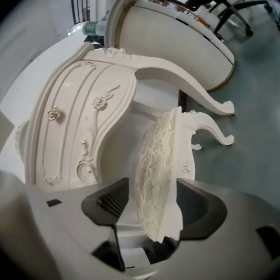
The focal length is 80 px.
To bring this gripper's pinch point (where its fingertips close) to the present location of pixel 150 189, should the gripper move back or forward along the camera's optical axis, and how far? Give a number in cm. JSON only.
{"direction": "forward", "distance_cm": 7.3}

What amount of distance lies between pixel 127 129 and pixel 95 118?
1.407 feet

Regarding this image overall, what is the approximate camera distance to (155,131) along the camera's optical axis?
0.707 feet

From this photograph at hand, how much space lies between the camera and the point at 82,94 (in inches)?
6.10

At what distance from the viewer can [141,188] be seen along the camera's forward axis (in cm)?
23.0

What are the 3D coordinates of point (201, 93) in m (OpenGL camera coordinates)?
(0.241, 0.188, -0.252)

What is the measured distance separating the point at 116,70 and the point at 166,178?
0.969 feet

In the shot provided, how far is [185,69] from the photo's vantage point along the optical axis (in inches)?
15.11

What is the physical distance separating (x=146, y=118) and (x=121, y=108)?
481 mm

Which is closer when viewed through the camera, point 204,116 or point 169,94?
point 204,116

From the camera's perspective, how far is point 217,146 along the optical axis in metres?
0.363

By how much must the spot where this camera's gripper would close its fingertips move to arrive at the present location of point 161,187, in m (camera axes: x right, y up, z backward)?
(0.037, -0.049, -0.051)

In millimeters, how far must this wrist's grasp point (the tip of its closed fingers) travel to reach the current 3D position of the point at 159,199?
91

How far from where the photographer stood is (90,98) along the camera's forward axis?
15.8 centimetres

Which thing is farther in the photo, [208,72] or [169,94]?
[169,94]

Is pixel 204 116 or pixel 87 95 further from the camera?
pixel 204 116

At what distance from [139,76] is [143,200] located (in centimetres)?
38.6

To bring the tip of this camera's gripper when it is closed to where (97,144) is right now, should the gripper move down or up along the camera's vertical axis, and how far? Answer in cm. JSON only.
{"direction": "up", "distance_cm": 4.5}

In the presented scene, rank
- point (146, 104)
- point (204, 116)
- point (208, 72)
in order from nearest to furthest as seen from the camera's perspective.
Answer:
1. point (204, 116)
2. point (208, 72)
3. point (146, 104)

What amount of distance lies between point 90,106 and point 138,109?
0.437m

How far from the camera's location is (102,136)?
165 millimetres

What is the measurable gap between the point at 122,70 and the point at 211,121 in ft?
1.066

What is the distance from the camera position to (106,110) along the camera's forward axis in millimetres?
164

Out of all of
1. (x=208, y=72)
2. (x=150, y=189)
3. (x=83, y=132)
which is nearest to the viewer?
(x=83, y=132)

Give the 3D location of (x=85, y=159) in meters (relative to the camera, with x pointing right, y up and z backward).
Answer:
(-0.113, -0.039, -0.154)

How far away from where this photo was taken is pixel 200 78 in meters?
0.392

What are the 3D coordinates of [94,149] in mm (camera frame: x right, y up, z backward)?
(-94, -19, -161)
